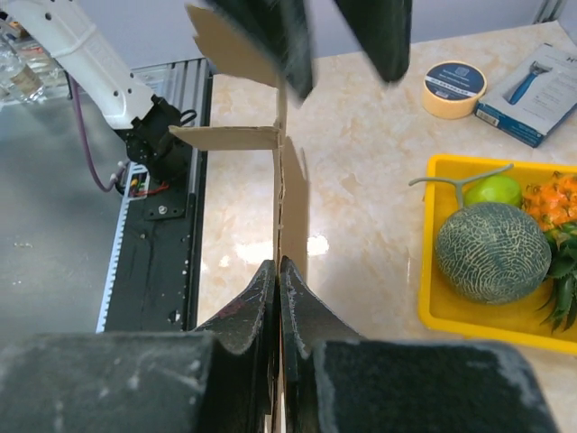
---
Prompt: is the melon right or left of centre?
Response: right

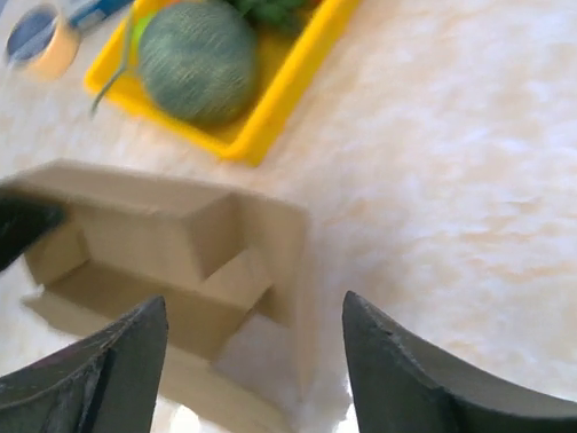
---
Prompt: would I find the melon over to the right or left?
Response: left

